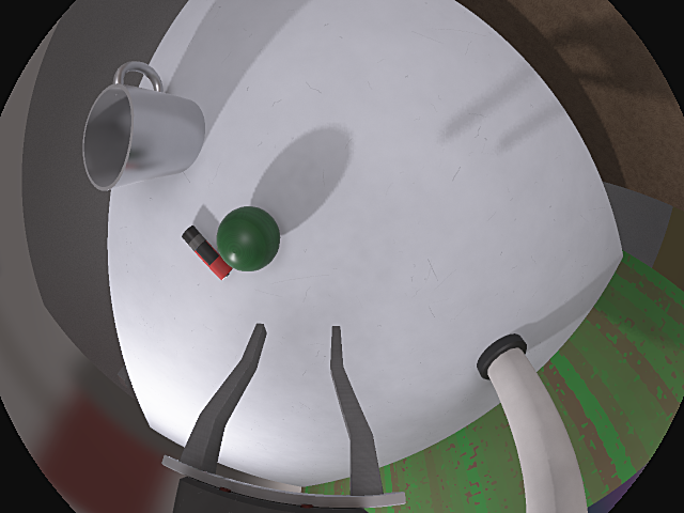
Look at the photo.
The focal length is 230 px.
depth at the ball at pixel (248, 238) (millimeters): 161
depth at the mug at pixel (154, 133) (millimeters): 109
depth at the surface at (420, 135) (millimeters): 175
